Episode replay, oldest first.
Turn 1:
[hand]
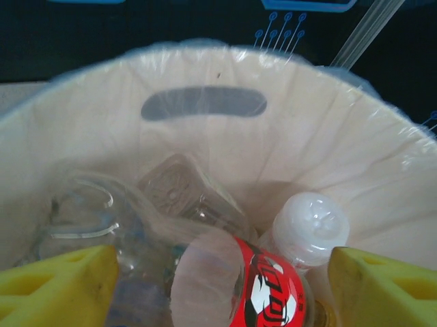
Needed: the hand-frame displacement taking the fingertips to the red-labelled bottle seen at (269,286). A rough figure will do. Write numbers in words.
Right three centimetres, down seven centimetres, forward four centimetres

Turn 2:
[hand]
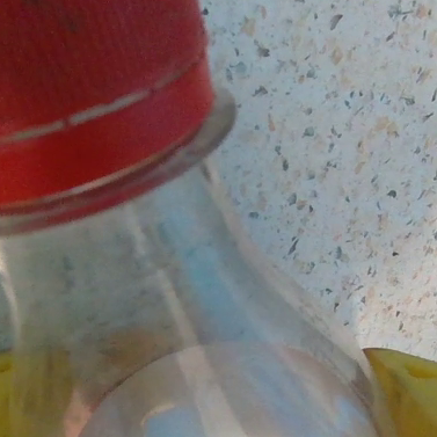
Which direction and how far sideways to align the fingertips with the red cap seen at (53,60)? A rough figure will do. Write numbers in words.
Left two centimetres

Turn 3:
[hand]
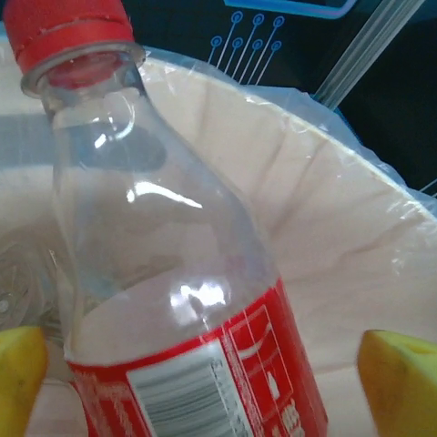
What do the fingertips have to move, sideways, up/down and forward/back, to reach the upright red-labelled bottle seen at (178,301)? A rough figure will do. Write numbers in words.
Left zero centimetres, up two centimetres, back zero centimetres

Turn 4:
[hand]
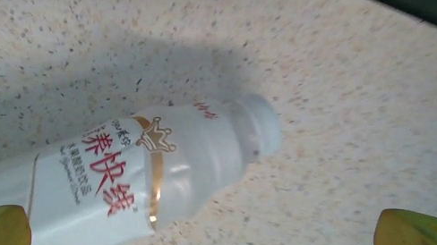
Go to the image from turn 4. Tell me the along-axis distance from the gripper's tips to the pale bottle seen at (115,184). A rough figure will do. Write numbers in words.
Six centimetres

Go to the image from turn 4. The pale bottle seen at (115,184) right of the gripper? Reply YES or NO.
NO

